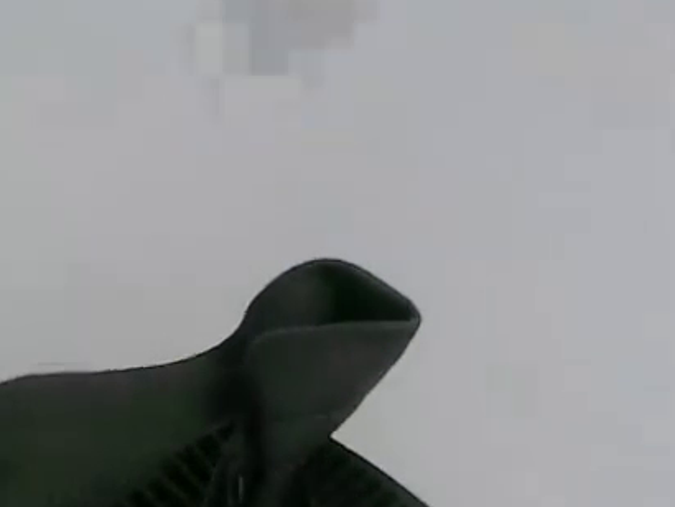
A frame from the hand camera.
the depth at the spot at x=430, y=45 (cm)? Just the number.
35.5
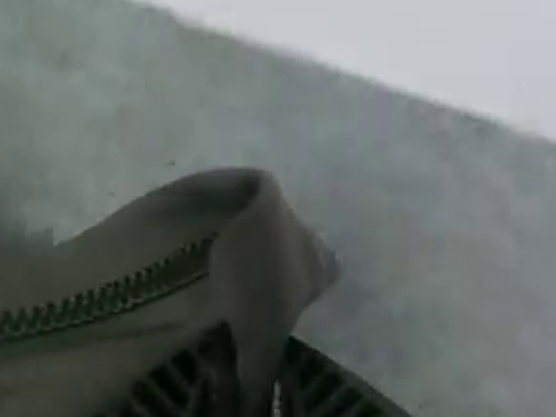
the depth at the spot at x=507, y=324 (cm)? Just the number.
45.4
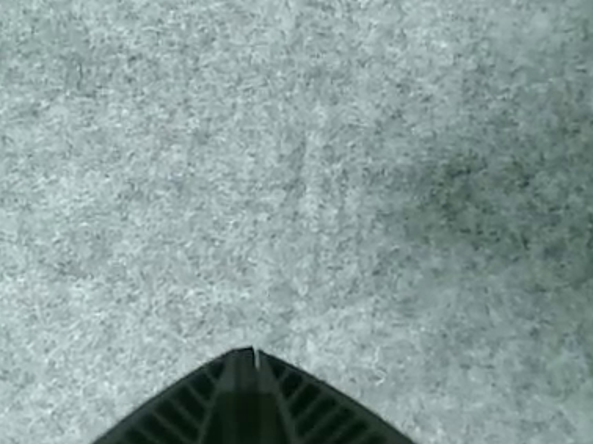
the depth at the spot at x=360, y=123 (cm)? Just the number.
18.9
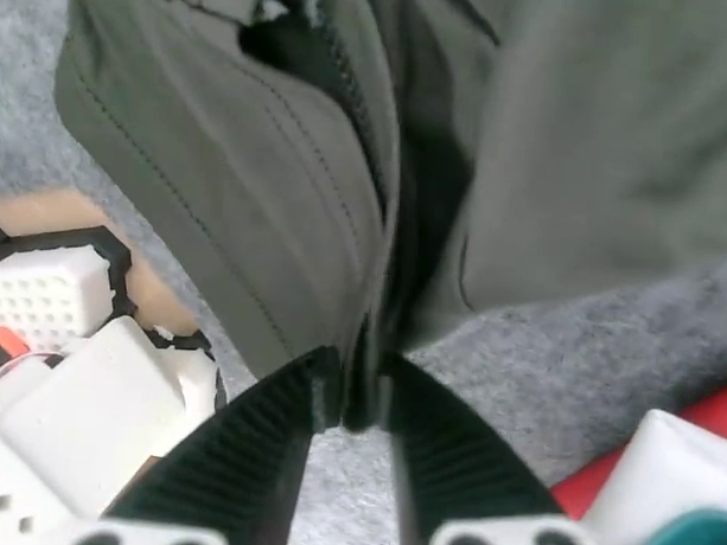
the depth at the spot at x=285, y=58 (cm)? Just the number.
11.2
